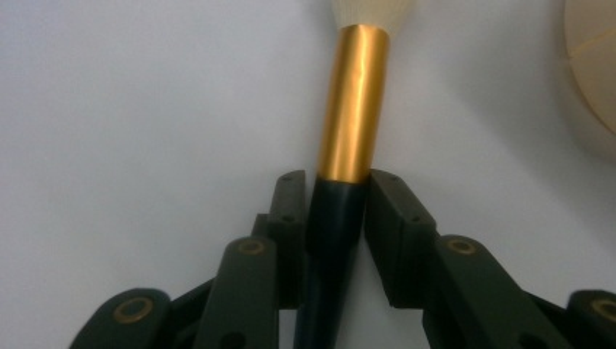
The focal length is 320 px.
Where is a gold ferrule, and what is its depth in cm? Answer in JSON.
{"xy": [361, 63], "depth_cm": 7.7}
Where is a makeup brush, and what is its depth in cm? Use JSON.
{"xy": [368, 18], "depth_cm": 7.8}
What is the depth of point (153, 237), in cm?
11.0
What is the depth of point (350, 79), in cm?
7.8
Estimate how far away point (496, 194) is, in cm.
10.4
